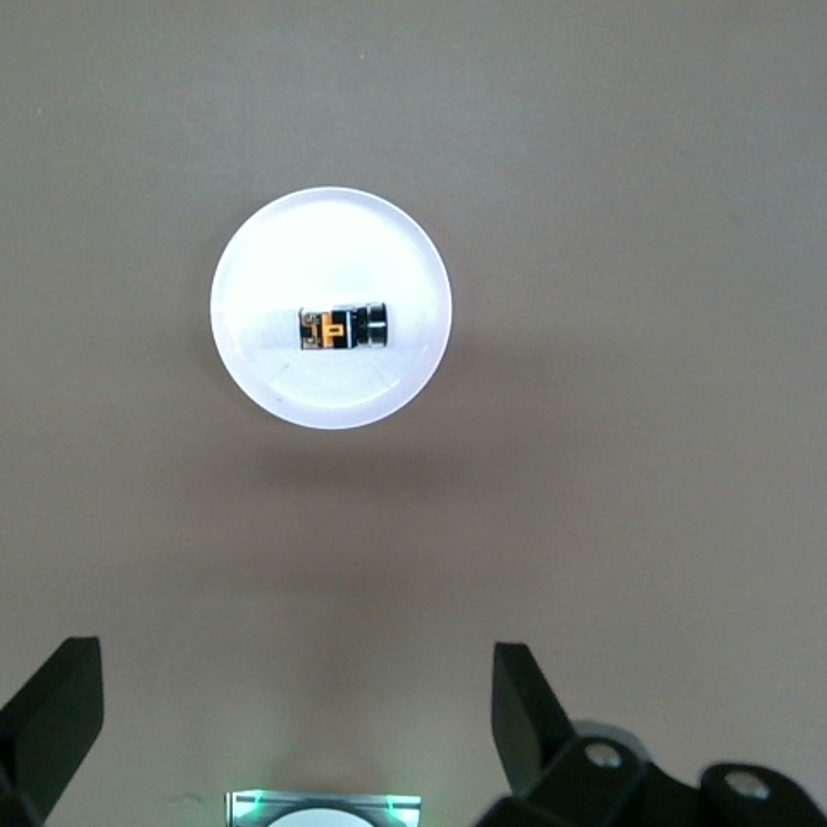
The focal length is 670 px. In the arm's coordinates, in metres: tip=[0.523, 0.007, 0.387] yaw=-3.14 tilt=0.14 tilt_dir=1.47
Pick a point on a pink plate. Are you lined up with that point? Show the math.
Pink plate: at (329, 309)
Where the gripper would land: (335, 369)
Gap right in the picture ≈ -0.003 m
Gap up in the picture ≈ 0.050 m
Picture right, in the arm's axes = (cos(yaw), sin(yaw)) = (cos(-3.14), sin(-3.14)) = (-1.000, -0.002)
Picture up, in the arm's axes = (-sin(yaw), cos(yaw)) = (0.002, -1.000)
Move = gap right × picture right + gap up × picture up = -0.003 × (-1.000, -0.002) + 0.050 × (0.002, -1.000) = (0.003, -0.050) m
Target = tip + move = (0.523, 0.007) + (0.003, -0.050) = (0.526, -0.043) m
Distance to move = √(0.003² + (-0.050)²) = 0.050 m
Lined up (within 0.02 m)? 0.050 ≥ 0.02, so no
